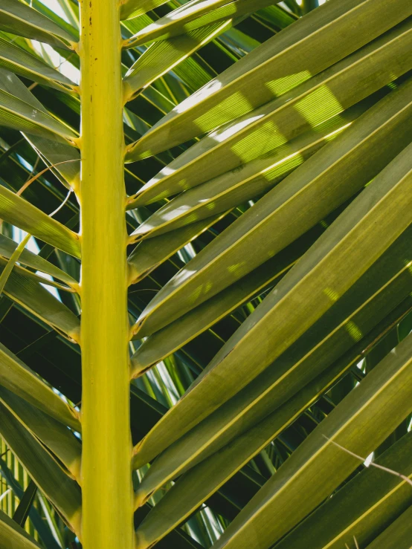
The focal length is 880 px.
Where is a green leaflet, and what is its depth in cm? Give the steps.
Pixel: (243, 179)
Endpoints: (132, 237), (366, 108)
Size in the image = sqrt((366 - 132)**2 + (237 - 108)**2) = 267 px
Real size ~ 28.0 cm
Depth = focal length * real size / size in the image = 880 * 28.0 / 267 = 92.3 cm
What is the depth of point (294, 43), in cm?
91.3
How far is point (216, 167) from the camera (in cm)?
91.4
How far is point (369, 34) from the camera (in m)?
0.90
